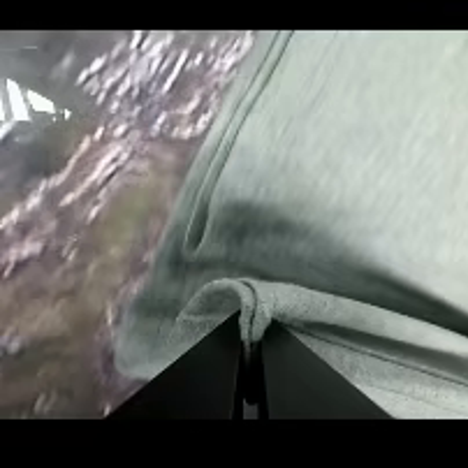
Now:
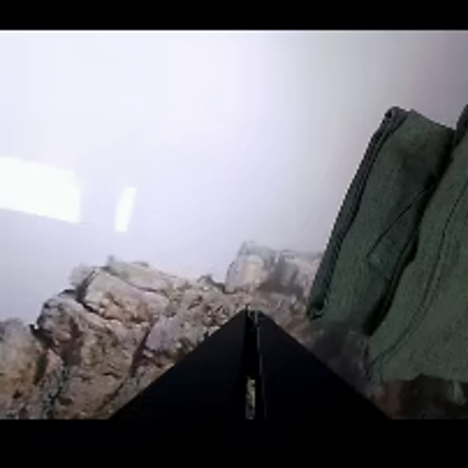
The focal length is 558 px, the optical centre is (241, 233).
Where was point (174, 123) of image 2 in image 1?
out of view
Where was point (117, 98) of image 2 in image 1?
out of view
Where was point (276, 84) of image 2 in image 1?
out of view
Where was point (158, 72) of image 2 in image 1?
out of view
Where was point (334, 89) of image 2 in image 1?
out of view
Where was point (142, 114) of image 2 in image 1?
out of view
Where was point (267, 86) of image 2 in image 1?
out of view
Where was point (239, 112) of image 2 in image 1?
out of view
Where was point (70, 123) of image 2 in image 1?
out of view
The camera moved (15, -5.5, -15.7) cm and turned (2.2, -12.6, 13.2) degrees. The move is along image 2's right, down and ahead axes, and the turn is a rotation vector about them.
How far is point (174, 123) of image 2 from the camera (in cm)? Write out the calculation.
Match in image 1: out of view, so can't triangulate
Estimated depth ≈ 36.0 cm
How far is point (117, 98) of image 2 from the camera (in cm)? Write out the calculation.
Match in image 1: out of view, so can't triangulate
Estimated depth ≈ 35.0 cm
